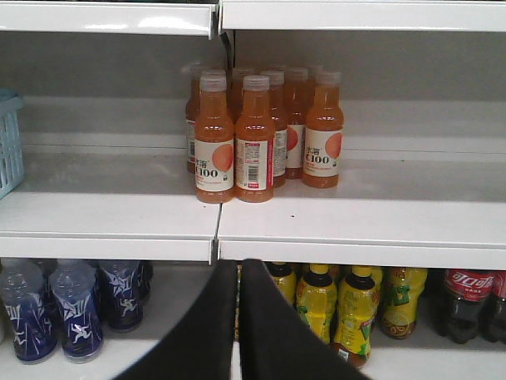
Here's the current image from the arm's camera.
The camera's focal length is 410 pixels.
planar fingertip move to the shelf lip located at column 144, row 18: 0.10 m to the left / 0.08 m up
